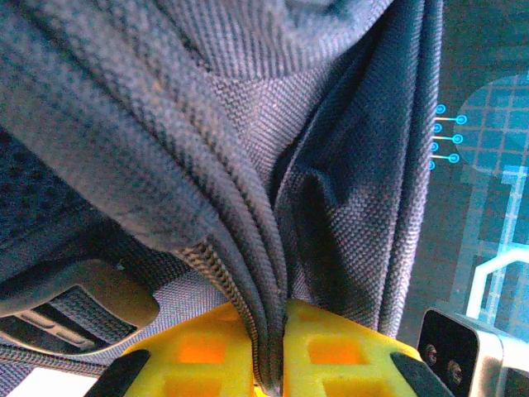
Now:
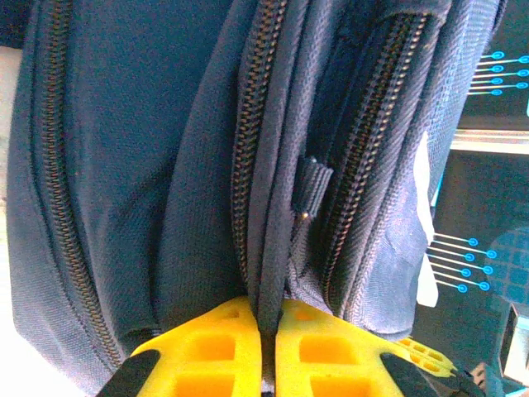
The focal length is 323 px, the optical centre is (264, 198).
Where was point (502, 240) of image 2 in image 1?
[473, 100]
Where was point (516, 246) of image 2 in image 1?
[489, 104]
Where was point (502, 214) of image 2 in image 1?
[473, 68]
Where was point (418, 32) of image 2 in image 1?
moved
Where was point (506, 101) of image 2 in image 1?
out of view
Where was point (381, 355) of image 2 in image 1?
on the gripper
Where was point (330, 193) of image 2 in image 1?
moved
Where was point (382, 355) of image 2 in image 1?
on the gripper
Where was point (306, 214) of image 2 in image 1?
moved
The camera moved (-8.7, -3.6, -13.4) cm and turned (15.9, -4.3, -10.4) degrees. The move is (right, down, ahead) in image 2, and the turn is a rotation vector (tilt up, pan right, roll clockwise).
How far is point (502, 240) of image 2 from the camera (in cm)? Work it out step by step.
Match in image 1: (473, 100)
Lens distortion: small
Without the rotation = (473, 100) rotated by (-15.9, 4.3, 10.4) degrees = (509, 231)
Disparity in y = 231 - 240 = -9 px, too small to triangulate
Depth by eye ≈ 71.4 cm
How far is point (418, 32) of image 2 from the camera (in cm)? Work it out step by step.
Match in image 1: it moved, so can't triangulate
Depth by eye ≈ 6.6 cm
